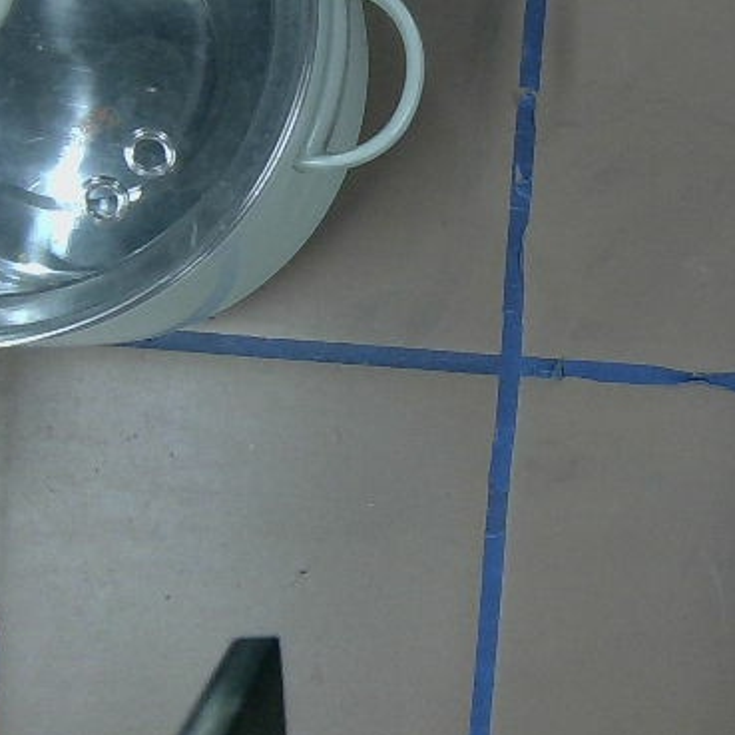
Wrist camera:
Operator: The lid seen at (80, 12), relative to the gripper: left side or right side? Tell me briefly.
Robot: Left for the lid seen at (80, 12).
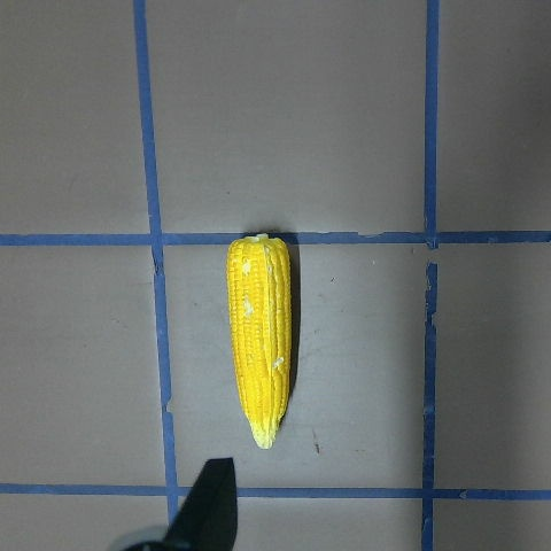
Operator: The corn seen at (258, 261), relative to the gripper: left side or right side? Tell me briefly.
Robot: Left for the corn seen at (258, 261).
